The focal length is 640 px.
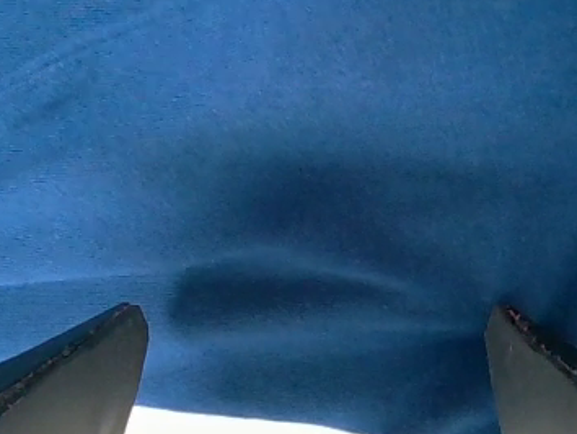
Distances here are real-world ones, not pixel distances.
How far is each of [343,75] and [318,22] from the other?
0.035ft

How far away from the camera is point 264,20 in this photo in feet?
0.402

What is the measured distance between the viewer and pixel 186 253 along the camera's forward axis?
14.8 centimetres

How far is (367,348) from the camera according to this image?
0.152m

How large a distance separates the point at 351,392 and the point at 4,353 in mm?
99

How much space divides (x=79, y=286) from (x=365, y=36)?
9.8 cm

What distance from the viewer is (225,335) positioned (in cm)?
15.9

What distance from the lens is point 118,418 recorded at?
0.134 meters

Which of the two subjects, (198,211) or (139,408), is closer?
(198,211)

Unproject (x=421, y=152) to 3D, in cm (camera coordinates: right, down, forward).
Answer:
(2.6, -1.3, 12.4)

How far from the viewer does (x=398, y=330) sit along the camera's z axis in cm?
14.7

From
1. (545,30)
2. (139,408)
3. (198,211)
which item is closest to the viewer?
(545,30)

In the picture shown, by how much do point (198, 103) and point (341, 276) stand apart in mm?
48

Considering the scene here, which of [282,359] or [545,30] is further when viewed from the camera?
[282,359]

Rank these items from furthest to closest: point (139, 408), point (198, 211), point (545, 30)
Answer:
point (139, 408) > point (198, 211) > point (545, 30)

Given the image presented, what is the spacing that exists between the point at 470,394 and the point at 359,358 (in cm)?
2.8

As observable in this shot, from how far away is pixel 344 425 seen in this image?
6.48 inches

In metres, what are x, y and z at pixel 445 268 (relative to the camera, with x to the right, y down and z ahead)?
(0.034, 0.011, 0.134)

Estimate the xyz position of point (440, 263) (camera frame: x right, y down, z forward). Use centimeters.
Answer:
(3.3, 1.0, 13.4)

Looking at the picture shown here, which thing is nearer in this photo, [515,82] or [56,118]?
[515,82]

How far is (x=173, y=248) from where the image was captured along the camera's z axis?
0.148 m

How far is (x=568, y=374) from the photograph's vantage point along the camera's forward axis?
0.318 ft

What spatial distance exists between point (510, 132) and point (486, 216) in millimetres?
18
